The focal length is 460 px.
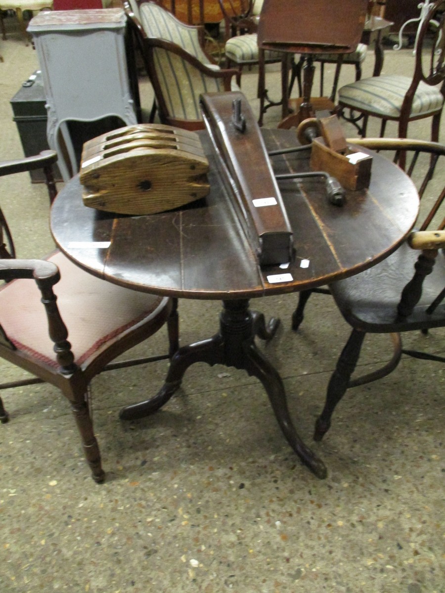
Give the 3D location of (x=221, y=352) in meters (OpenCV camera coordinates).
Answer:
(0.00, 0.18, 1.51)

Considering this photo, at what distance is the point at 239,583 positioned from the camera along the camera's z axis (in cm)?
120

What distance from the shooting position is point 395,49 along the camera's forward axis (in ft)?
18.1

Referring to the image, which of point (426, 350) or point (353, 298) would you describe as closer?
point (353, 298)

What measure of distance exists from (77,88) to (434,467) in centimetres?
234

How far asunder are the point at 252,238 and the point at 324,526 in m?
0.88

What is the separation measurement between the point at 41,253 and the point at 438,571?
213 cm

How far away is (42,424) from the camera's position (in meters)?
1.60

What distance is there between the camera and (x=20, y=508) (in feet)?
4.47

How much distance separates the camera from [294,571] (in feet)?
4.01

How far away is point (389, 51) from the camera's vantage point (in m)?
5.66

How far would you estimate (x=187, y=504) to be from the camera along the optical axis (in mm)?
1367

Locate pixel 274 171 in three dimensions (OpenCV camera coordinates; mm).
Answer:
(143, -347, 1274)

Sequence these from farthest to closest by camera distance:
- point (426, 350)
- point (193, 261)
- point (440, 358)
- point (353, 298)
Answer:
point (426, 350) > point (440, 358) > point (353, 298) > point (193, 261)

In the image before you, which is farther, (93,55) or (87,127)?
(87,127)

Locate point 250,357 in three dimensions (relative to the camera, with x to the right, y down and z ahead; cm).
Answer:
(9, 20, 148)

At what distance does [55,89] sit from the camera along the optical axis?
236cm

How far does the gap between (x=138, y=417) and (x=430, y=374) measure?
43.3 inches

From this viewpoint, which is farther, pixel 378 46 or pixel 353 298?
pixel 378 46

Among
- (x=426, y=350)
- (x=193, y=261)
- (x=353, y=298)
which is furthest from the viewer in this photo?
(x=426, y=350)

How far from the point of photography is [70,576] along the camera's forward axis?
1.22 metres

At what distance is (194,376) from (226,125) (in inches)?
37.8

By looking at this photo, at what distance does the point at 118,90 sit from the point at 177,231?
172 cm
